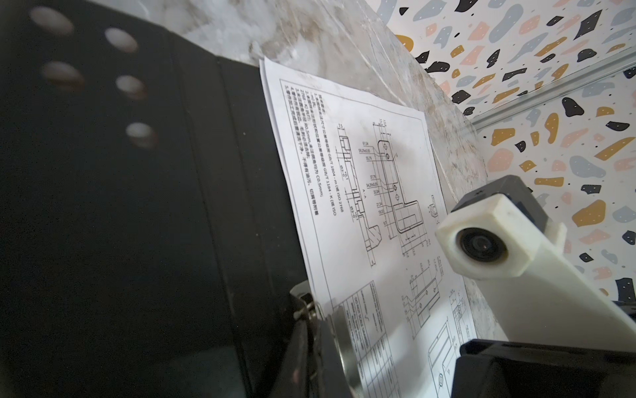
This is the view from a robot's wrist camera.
**Along the hand's own axes, what displacement gets it to the drawing sheet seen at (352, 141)? Give it in cm.**
3 centimetres to the right / 6 centimetres up / 10 centimetres forward

